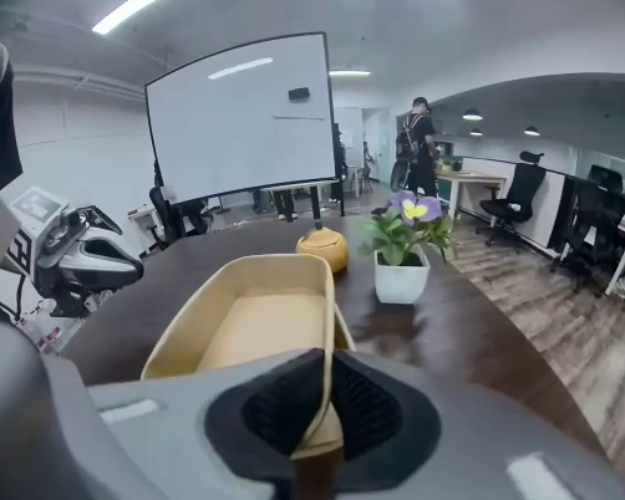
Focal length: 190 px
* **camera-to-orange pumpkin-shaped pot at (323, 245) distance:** 30.7 centimeters
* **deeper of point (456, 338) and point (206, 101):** point (206, 101)
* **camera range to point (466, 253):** 164.4 centimeters
